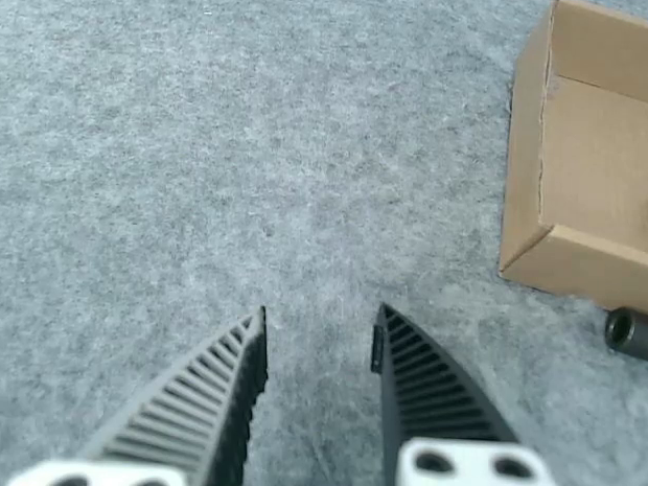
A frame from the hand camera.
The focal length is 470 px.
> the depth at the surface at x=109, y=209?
21.9 cm
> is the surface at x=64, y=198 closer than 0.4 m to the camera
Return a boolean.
true
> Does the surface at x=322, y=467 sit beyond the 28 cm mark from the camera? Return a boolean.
false
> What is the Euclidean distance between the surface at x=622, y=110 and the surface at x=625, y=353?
15.6 cm
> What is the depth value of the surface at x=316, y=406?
18.6 cm
